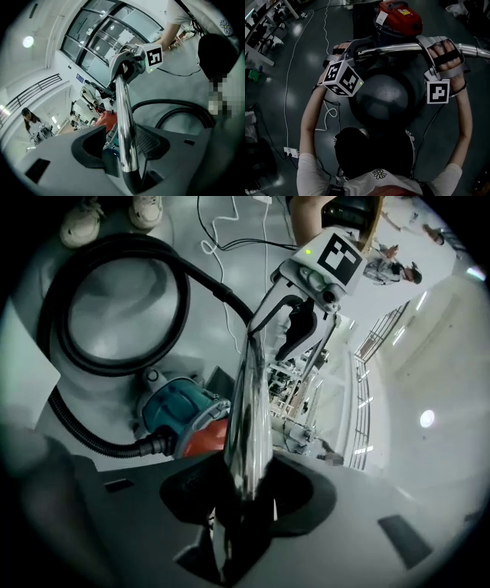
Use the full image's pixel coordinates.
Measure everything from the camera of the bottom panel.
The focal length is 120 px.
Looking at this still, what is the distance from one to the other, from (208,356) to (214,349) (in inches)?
2.45

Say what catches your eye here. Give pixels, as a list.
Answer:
- black hose (183, 287)

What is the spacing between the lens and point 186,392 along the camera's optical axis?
382 mm

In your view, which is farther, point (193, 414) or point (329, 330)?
point (329, 330)

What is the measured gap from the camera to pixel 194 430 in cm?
31.2

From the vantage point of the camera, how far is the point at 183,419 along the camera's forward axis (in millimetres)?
331

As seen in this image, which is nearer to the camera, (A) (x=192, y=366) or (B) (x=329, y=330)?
(A) (x=192, y=366)

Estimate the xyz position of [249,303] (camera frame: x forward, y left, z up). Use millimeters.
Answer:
(744, -3, 691)

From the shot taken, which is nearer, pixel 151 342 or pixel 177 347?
pixel 151 342

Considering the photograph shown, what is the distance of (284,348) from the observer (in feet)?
0.621

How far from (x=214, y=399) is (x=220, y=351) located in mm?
459

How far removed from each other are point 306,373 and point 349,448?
234.5 centimetres

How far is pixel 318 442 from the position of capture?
1.133 meters

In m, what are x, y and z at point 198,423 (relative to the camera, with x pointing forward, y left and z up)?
(0.322, 0.151, -0.087)

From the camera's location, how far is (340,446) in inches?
93.37

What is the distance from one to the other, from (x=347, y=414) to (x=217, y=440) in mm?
3937

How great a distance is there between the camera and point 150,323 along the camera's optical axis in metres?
0.297

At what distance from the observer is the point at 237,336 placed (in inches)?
32.54
